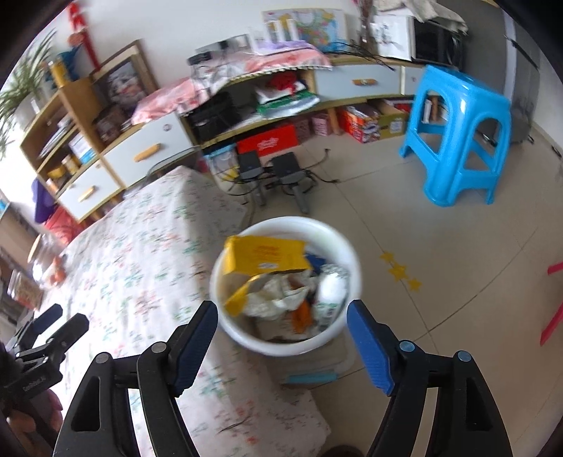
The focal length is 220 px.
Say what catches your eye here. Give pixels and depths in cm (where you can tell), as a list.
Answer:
- blue plastic stool (457,133)
- white bottle (330,289): 27.2 cm
- white bucket (334,242): 28.8 cm
- tiled floor (439,274): 50.5 cm
- yellow carton (266,258): 28.8 cm

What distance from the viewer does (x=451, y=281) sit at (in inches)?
19.01

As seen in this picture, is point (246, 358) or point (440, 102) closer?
point (246, 358)

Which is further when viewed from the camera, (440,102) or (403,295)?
(440,102)

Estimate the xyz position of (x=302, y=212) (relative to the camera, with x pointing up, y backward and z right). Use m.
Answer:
(0.117, -0.711, 0.066)

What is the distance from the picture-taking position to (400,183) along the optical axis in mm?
720

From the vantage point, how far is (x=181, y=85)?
60.5cm

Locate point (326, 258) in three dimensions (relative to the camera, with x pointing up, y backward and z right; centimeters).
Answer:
(-1.8, -33.3, 6.8)

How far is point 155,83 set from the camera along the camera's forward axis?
669 mm

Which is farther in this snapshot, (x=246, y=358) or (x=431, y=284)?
(x=431, y=284)

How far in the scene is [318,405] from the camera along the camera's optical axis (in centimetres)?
39.5

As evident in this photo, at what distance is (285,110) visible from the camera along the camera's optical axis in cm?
73.6

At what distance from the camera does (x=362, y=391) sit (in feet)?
1.302

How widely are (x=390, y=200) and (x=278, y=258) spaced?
573mm

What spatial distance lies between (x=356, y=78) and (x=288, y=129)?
408 mm

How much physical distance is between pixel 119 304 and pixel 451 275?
79.7 centimetres

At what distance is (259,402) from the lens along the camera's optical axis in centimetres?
20.3

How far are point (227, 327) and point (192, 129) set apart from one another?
798 mm
